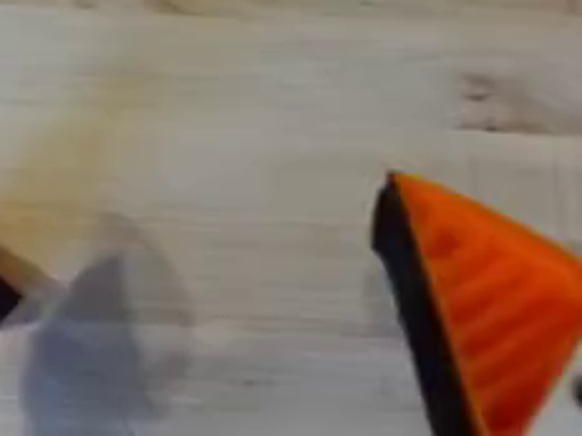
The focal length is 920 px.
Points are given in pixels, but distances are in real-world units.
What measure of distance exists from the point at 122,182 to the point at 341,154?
9.5 centimetres

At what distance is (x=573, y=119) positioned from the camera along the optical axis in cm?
42.5

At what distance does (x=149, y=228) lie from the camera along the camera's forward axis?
0.386 meters

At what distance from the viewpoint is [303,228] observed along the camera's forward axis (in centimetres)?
39.7

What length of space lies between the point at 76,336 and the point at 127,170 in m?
0.073

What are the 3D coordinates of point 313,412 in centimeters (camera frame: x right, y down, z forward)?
(0.8, 7.8, 38.4)

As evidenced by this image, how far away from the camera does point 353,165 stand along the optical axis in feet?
1.332

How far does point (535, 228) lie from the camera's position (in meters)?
0.413

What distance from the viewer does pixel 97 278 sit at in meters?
0.379

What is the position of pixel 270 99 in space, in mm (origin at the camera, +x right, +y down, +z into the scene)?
(-10, -52, 405)

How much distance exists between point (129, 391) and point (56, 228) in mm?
74

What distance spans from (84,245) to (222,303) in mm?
63

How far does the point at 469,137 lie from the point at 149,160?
0.140 m

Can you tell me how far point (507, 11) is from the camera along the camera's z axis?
431mm

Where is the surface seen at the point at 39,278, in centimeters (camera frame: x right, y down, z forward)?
(-10.5, 2.5, 37.5)

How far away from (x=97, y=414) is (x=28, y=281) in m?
0.061

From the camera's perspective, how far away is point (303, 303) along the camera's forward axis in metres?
0.391

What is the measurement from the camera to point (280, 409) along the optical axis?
382 mm
